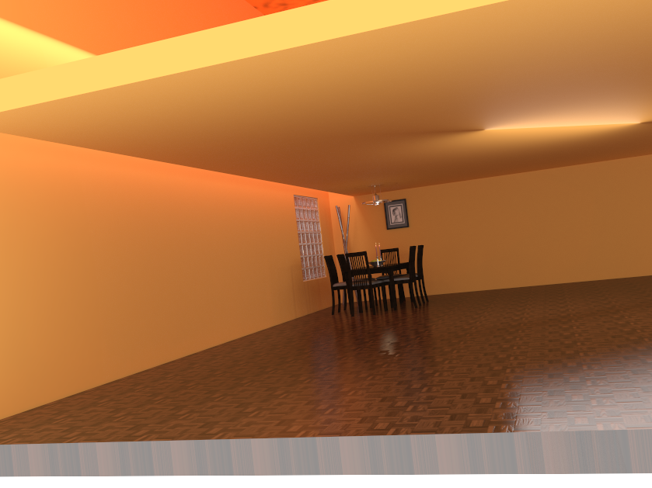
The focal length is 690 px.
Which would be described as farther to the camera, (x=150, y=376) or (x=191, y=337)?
(x=191, y=337)

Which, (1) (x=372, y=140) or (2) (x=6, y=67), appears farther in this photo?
(1) (x=372, y=140)

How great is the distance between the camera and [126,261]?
574cm

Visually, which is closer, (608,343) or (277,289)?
(608,343)

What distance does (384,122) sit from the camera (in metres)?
5.04

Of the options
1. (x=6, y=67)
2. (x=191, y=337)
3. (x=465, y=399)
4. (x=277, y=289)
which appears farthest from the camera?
(x=277, y=289)

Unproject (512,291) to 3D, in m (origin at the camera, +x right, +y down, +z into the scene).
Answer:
(2.65, 0.67, 9.82)

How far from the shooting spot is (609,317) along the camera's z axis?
588 cm

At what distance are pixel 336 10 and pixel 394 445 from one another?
1.88 meters

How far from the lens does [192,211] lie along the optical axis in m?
6.92

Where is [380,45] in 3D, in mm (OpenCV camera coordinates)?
(247, -906, 3146)

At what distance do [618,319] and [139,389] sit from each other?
12.6 ft

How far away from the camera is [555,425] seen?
2.80 m

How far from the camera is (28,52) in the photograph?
4.90 meters

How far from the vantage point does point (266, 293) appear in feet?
27.8

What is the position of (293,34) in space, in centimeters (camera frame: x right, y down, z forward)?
(-14, -92, 303)

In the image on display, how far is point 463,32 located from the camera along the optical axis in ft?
10.2

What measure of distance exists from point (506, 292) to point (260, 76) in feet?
23.1

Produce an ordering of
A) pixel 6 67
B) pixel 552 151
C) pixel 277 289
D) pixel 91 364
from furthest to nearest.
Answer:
pixel 277 289 → pixel 552 151 → pixel 91 364 → pixel 6 67

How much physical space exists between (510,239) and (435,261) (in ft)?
3.90

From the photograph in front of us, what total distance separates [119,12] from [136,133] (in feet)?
7.17

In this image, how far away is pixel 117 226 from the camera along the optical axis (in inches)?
224

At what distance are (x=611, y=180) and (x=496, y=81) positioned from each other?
262 inches
